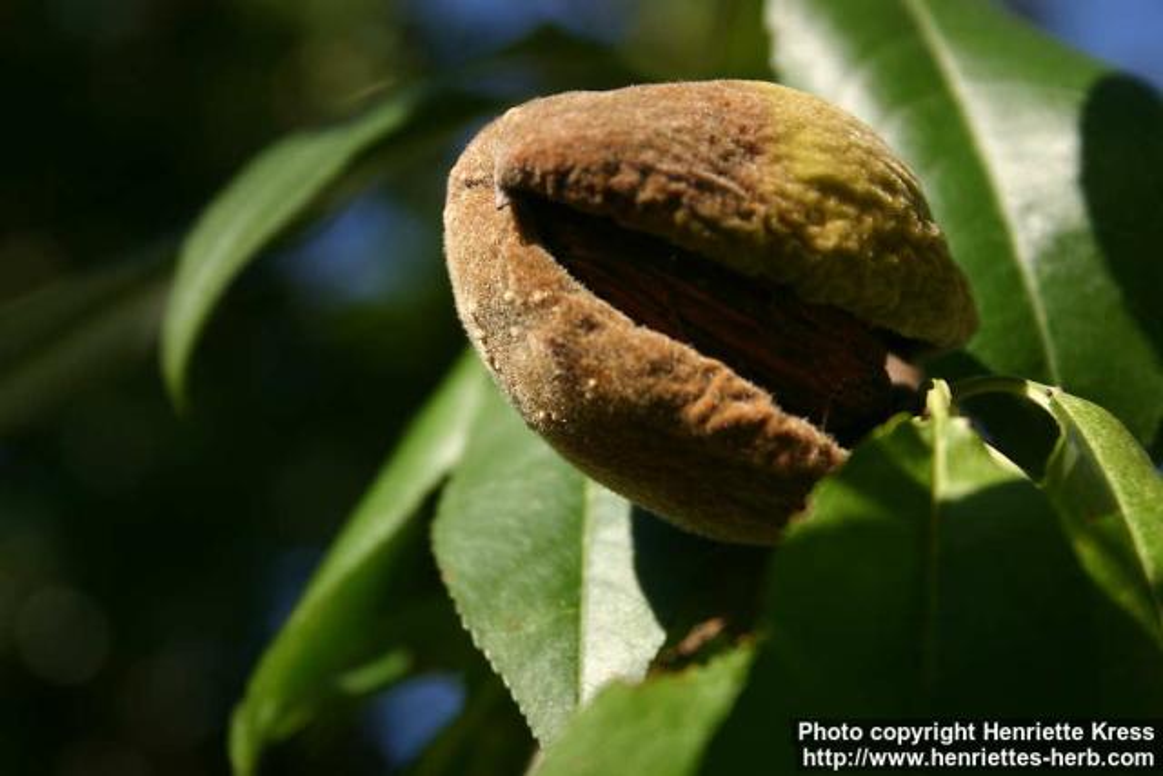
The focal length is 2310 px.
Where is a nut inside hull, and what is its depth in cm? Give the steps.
Position in the image: (727, 317)
Edge pixels: (513, 204), (894, 404)
Apparent size = sqrt((894 - 513)^2 + (404 - 204)^2) = 430 px
Real size ≈ 2.9 cm
Depth = focal length * real size / apparent size = 2310 * 2.9 / 430 = 15.6 cm
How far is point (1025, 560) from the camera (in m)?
0.138
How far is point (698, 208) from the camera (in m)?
0.150
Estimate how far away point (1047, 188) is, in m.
0.187
